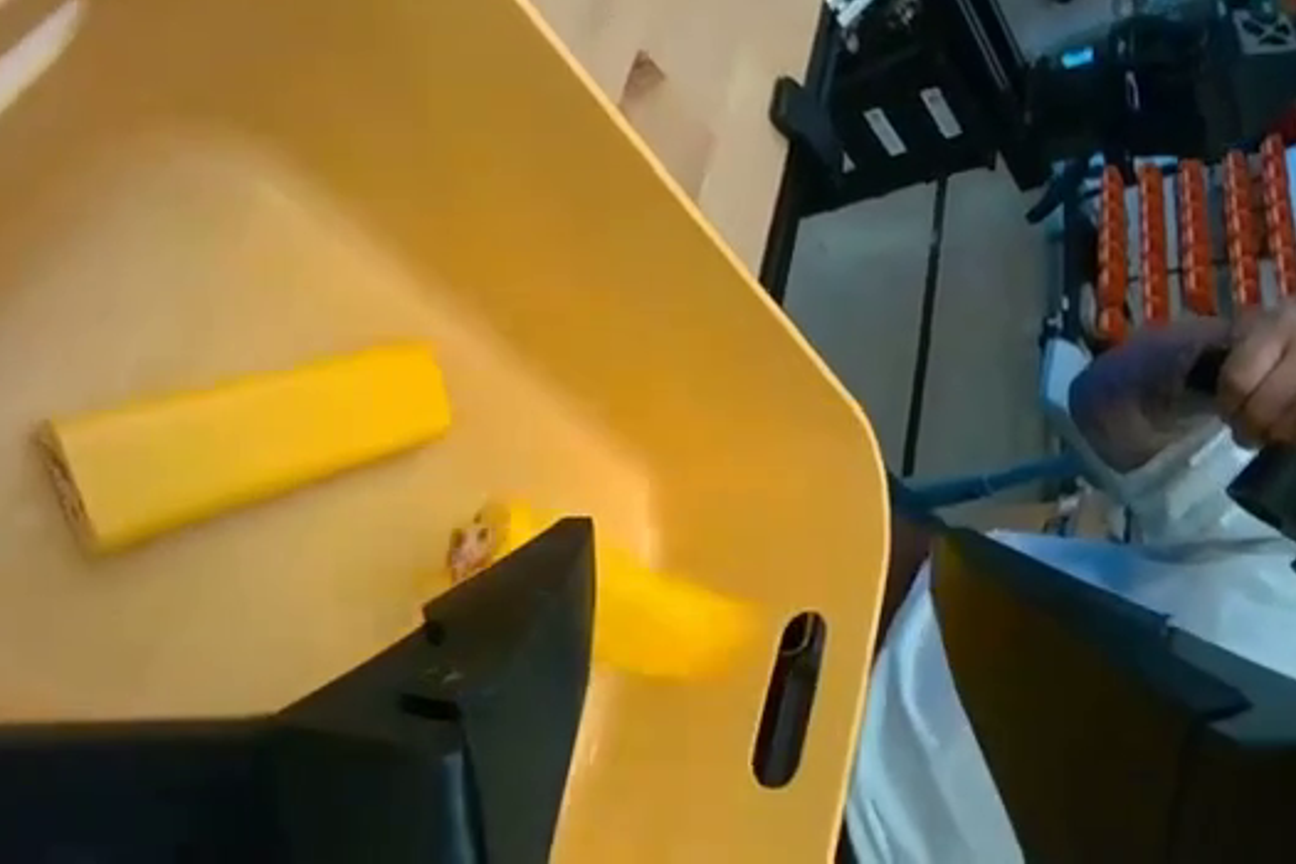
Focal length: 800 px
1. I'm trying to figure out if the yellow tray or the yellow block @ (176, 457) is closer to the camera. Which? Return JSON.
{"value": "yellow block"}
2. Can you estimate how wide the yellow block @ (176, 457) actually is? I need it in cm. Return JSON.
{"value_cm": 2.4}
